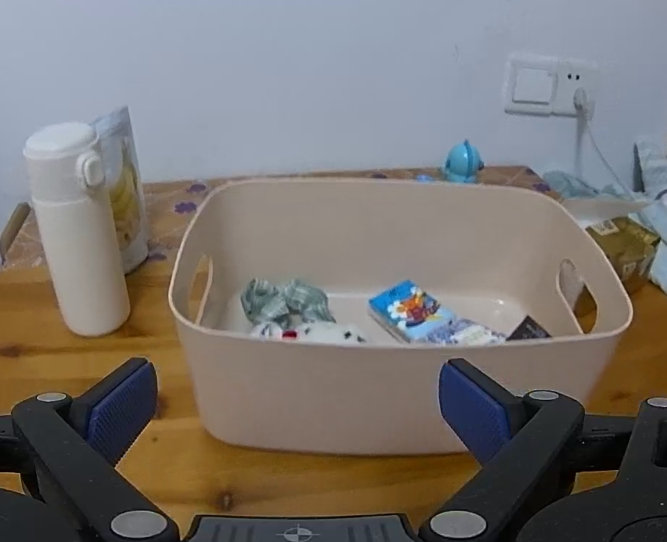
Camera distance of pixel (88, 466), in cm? Roughly 7.2 centimeters.
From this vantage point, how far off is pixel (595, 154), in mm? Roughly 828 millimeters.
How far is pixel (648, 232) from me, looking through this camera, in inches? Roughly 19.7 inches.
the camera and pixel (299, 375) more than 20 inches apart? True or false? False.
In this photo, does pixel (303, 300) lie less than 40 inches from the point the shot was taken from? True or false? True.
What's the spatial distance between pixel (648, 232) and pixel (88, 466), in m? Roughly 0.568 meters.
